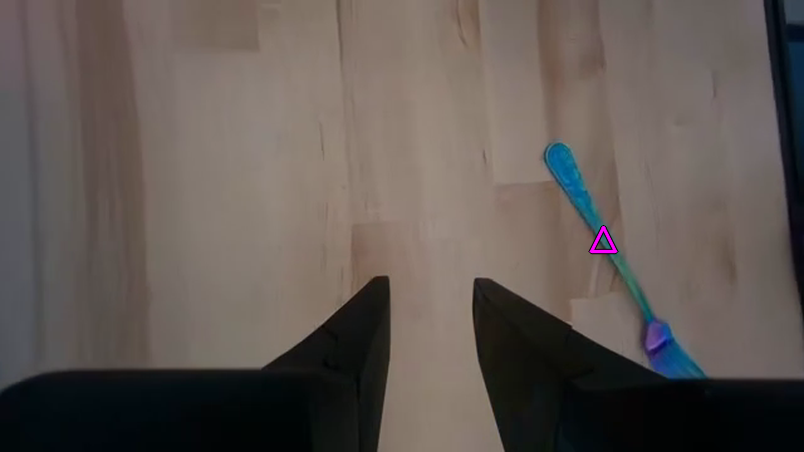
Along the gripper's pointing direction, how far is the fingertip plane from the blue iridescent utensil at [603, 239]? ~0.157 metres
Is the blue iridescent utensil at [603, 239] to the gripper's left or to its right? right
